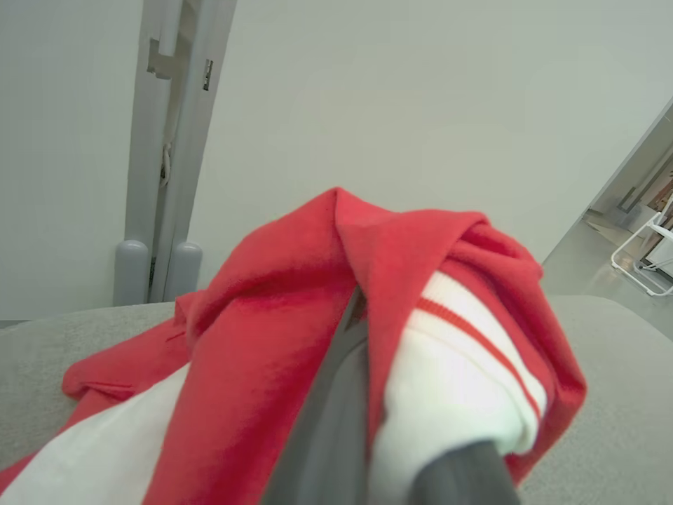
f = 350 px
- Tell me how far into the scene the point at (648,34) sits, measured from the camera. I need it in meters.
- 0.572 m
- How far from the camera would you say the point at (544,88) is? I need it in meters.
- 0.583 m
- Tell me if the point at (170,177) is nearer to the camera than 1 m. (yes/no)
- yes
